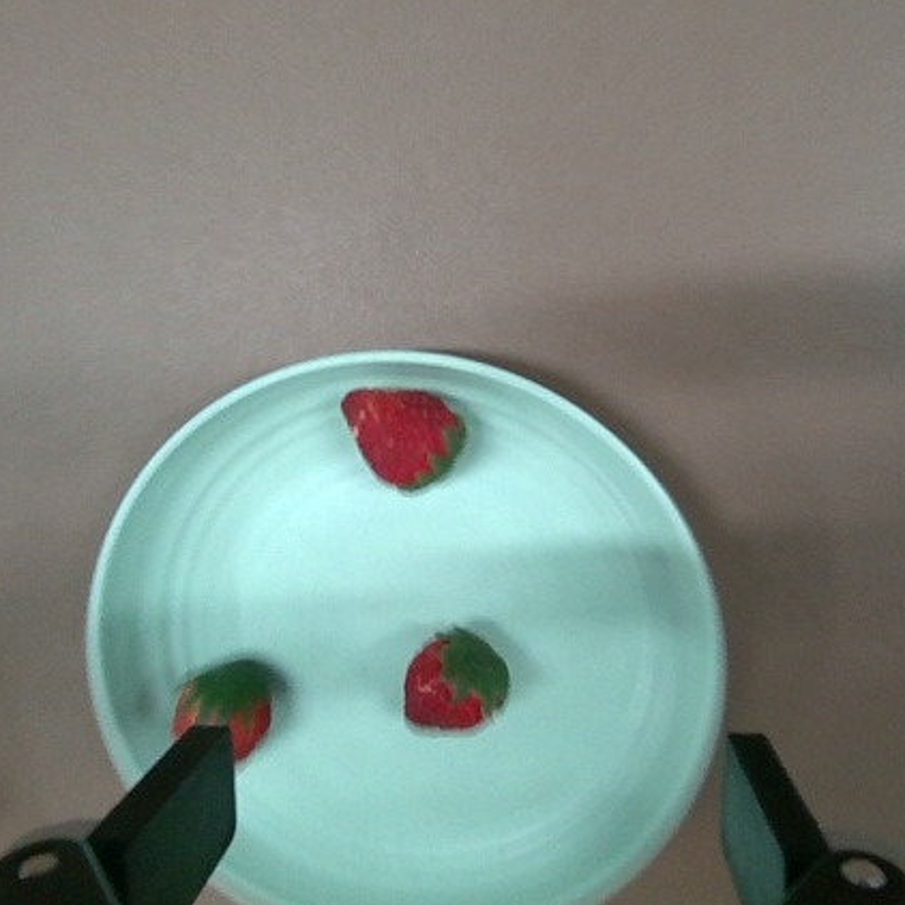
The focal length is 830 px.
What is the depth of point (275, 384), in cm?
25.2
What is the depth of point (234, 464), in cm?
26.7
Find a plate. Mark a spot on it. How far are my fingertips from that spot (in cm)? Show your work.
Where the fingertips would meet: at (480, 780), depth ≈ 16.4 cm
Plate: at (569, 843), depth ≈ 28.2 cm
Forward = object depth − fingertip depth = 28.2 − 16.4 = 11.8 cm
Right of the fingertips ≈ 2.3 cm
Down from the fingertips ≈ 6.6 cm
Straight-line distance = √(forward² + right² + down²) = √(11.8² + 2.3² + 6.6²) = 13.7 cm
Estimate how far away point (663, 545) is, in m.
0.258
